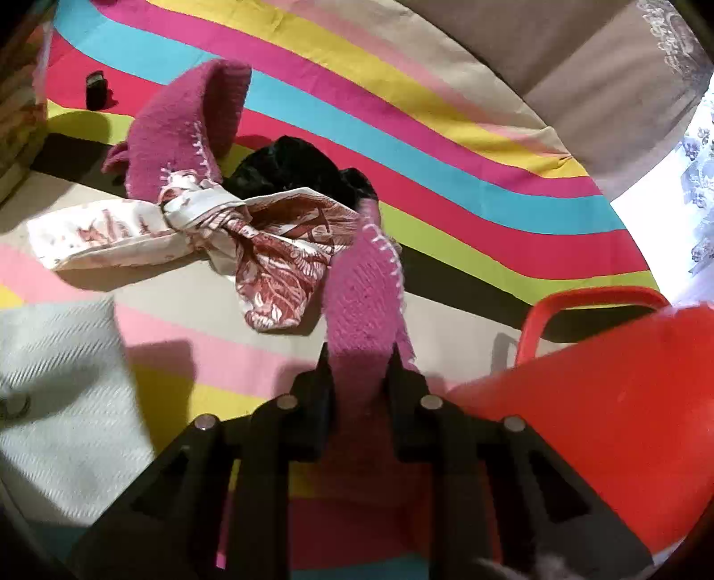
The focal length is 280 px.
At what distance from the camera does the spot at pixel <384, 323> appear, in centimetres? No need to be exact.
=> 11 centimetres
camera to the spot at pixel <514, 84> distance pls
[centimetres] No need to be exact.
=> 27 centimetres
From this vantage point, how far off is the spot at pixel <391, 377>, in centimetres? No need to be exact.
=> 9 centimetres
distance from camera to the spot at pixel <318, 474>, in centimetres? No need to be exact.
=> 9 centimetres
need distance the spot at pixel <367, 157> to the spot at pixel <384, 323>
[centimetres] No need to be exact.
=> 21 centimetres
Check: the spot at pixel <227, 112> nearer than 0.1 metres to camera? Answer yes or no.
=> no
